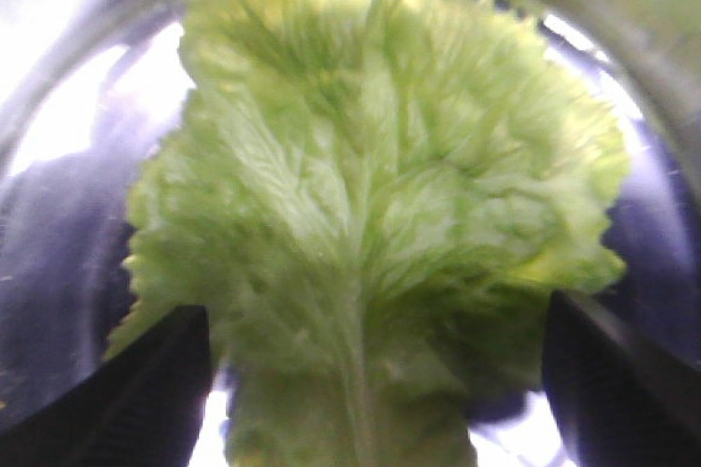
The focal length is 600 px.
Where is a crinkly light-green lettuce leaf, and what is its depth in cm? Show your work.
Pixel: (388, 163)
Endpoints: (128, 206), (620, 274)
Size in the image = sqrt((620 - 128)**2 + (274 - 206)**2) = 497 px
True size ~ 10.5 cm
Distance = focal length * true size / size in the image = 600 * 10.5 / 497 = 12.7 cm
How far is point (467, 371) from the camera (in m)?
0.127
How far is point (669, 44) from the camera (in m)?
0.132
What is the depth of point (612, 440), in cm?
9.3
